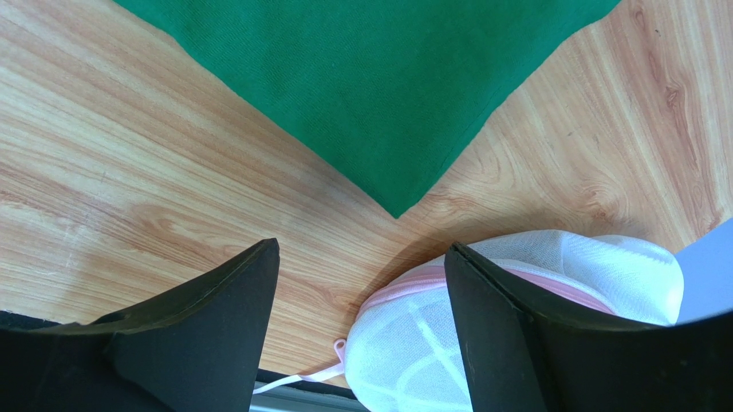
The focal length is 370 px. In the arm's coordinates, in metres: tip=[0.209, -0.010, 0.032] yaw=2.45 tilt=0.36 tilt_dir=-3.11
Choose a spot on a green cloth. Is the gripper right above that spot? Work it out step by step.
Green cloth: pixel (380, 76)
Where the gripper would land: (347, 215)
Offset right in the picture ~ 0.014 m
Offset up in the picture ~ 0.062 m
Picture right, in the arm's axes = (cos(yaw), sin(yaw)) = (cos(2.45), sin(2.45)) = (-0.770, 0.638)
Picture up, in the arm's axes = (-sin(yaw), cos(yaw)) = (-0.638, -0.770)
Move = offset right * picture right + offset up * picture up = 0.014 * (-0.770, 0.638) + 0.062 * (-0.638, -0.770) = (-0.050, -0.039) m
Target = tip + move = (0.209, -0.010) + (-0.050, -0.039) = (0.159, -0.049) m
Length of the move = sqrt((-0.050)**2 + (-0.039)**2) = 0.063 m
Lined up (within 0.02 m)? 0.063 >= 0.02, so no
